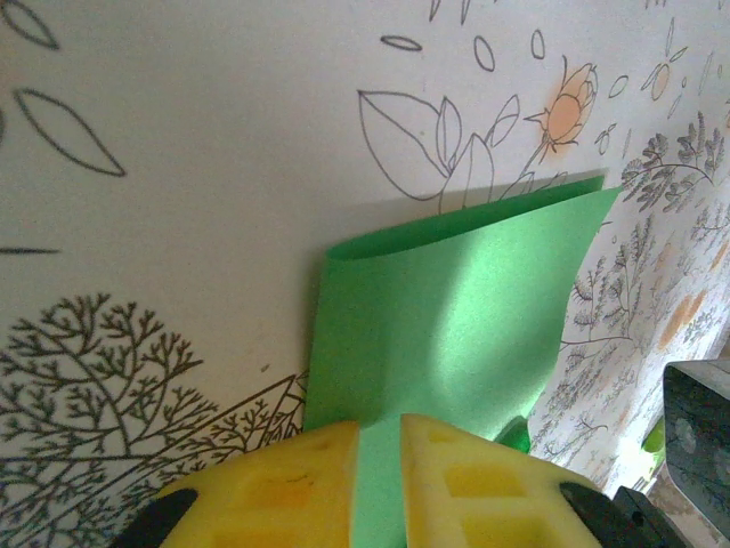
lens-to-table at (170, 170) distance = 4.9 centimetres
lens-to-spot at pixel (301, 59) distance = 5.4 centimetres
the spot at pixel (169, 453) camera depth = 6.5 centimetres
distance from camera to the spot at pixel (533, 216) = 10.2 centimetres
direct distance the table at (170, 170)–the spot at pixel (301, 59) = 2.1 centimetres
the spot at pixel (549, 428) distance from viewpoint = 18.8 centimetres
the spot at pixel (665, 507) distance from lens = 65.3 centimetres
the spot at pixel (374, 177) camera range = 6.9 centimetres
